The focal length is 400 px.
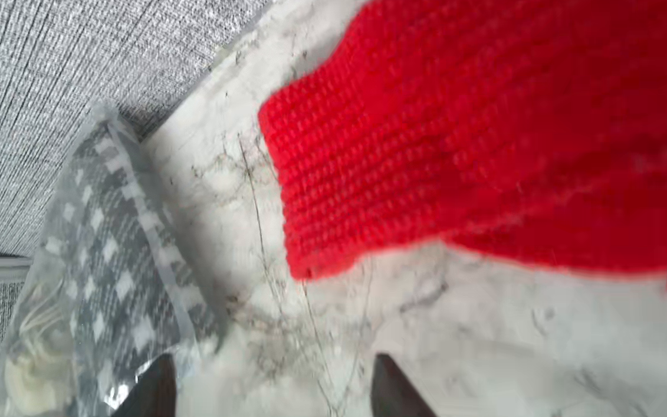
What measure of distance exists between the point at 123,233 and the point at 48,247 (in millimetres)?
148

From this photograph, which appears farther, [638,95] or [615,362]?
[615,362]

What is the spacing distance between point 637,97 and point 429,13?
0.265 ft

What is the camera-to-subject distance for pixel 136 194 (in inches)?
12.92

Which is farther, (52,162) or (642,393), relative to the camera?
(52,162)

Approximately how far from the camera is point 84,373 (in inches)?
12.35

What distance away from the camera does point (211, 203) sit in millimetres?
327

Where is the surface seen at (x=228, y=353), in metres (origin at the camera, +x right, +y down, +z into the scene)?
(-0.082, 0.101, 0.306)

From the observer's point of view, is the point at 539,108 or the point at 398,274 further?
the point at 398,274

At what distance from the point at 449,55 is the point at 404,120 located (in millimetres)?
32

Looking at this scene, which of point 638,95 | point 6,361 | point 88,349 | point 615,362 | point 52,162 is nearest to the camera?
point 638,95

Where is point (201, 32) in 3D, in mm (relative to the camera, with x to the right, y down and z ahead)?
(-120, -149, 332)

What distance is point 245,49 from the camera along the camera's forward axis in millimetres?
305

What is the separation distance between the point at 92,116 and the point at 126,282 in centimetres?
20.1

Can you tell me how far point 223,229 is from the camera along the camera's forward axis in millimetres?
316

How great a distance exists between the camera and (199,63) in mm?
365

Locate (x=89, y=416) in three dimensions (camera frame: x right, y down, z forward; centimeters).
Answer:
(-19.0, 15.0, 30.2)

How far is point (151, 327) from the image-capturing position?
0.916 feet

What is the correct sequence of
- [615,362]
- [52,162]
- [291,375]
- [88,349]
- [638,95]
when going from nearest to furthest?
[638,95] < [615,362] < [291,375] < [88,349] < [52,162]

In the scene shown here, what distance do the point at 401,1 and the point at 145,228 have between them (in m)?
0.250

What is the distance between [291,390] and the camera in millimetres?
265

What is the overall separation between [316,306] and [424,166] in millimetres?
117

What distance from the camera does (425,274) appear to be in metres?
0.211
